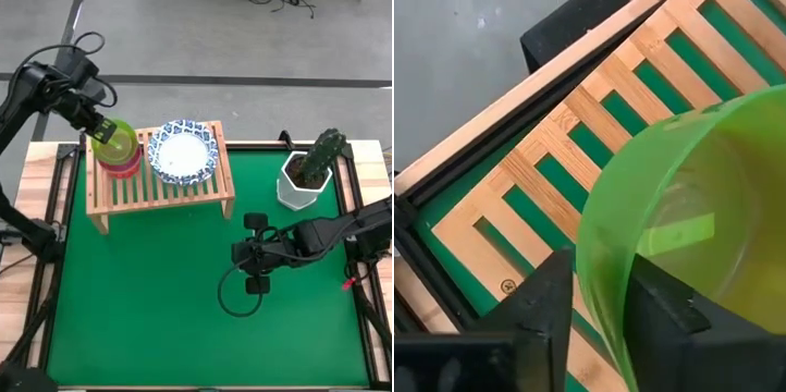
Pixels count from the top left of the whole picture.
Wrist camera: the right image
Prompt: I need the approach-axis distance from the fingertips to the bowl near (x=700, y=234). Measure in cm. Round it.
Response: About 3 centimeters along the axis.

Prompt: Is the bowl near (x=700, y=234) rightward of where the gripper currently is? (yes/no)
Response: yes

